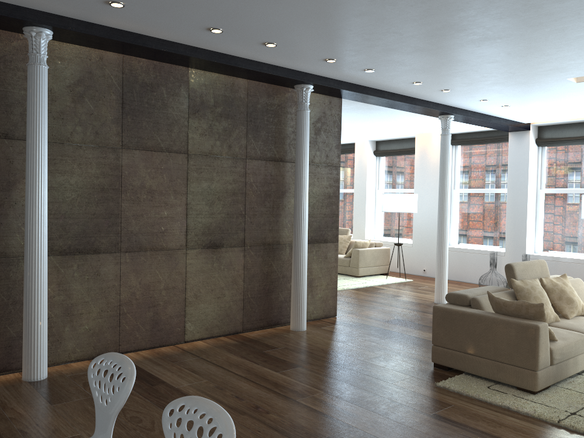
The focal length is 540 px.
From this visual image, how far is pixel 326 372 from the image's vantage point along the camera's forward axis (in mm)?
4820

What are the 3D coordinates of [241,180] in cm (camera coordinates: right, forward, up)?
(-58, 606, 43)

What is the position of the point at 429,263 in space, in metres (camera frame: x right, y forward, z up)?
(2.89, 11.23, -0.93)

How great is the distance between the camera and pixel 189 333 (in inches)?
225

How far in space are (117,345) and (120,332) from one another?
12 centimetres

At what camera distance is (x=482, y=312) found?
4.75 m

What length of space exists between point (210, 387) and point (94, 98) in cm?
282

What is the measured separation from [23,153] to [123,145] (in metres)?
0.90

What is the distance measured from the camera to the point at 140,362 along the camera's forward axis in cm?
497

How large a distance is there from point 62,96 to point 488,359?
4.40 m

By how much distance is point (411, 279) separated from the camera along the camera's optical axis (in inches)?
430

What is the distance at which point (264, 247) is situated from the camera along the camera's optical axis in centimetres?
632

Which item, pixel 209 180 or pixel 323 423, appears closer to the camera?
pixel 323 423

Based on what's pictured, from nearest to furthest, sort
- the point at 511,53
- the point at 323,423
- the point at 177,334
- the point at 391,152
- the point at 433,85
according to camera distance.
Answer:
the point at 323,423 < the point at 511,53 < the point at 177,334 < the point at 433,85 < the point at 391,152

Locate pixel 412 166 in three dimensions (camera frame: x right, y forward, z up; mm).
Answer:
(2708, 11993, 1183)

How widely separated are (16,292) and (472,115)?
22.2 ft

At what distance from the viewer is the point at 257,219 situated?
624cm

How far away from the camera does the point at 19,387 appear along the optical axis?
4.26m

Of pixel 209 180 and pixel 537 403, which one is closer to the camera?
pixel 537 403

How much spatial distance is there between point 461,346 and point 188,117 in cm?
350

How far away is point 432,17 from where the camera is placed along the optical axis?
4.20m

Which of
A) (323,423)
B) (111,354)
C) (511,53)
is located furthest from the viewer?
(511,53)

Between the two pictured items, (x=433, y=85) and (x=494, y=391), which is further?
(x=433, y=85)
